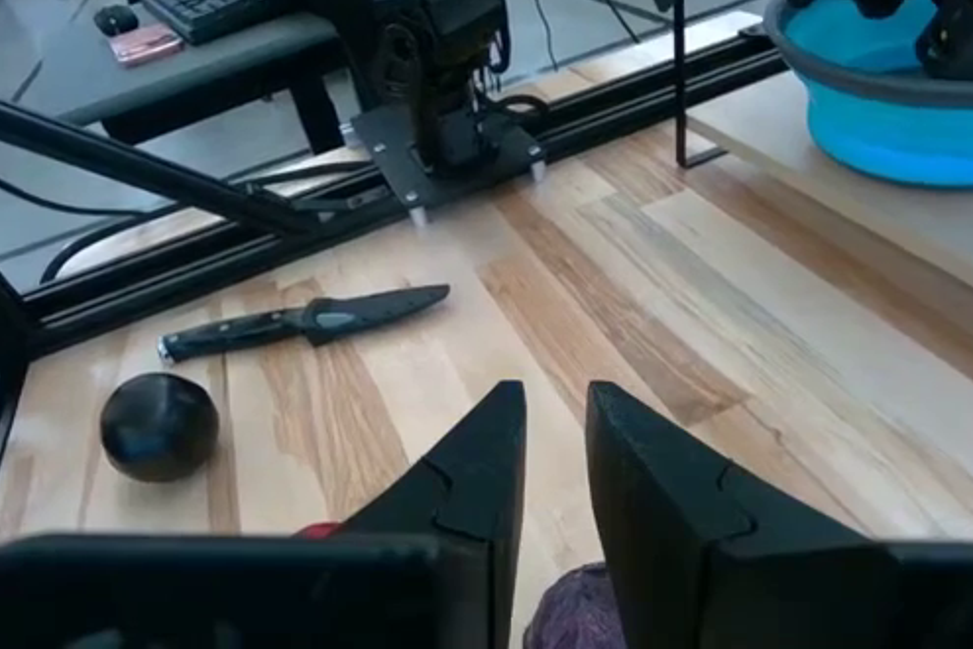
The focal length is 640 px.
Q1. Would the blue bowl @ <924, 146> have to move leftward in the picture to reach its centre?
A1. Yes.

Q2. To drag the blue bowl @ <924, 146> away from the centre of the photo, which way should it be pulled, left or right?
A2. Right.

